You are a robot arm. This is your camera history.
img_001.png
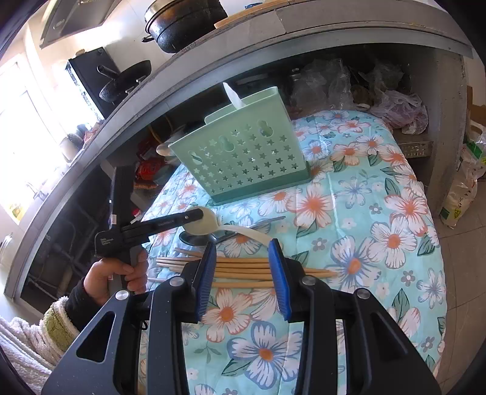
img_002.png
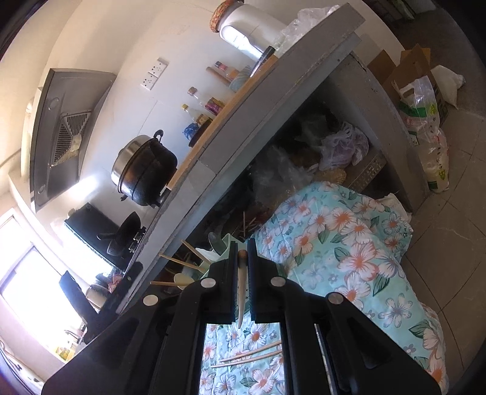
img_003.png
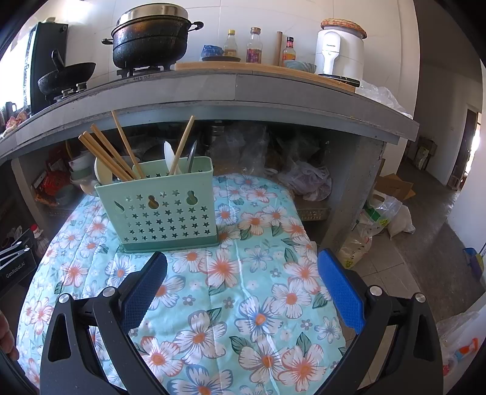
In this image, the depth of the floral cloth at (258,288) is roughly 10 inches.
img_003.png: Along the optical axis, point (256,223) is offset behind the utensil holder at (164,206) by 4 inches.
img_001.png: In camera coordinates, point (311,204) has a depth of 9 inches.
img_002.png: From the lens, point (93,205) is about 46 inches away.
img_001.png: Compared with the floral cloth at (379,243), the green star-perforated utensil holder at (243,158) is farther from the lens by 4 inches.
